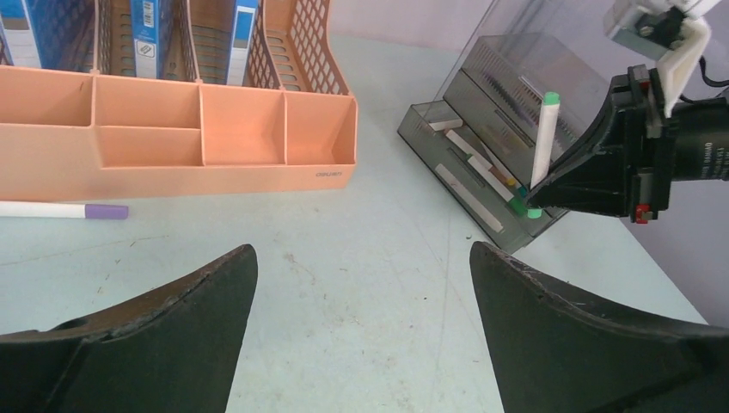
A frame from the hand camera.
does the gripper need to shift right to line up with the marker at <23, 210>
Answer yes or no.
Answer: No.
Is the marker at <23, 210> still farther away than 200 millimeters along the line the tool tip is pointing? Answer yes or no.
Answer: No.
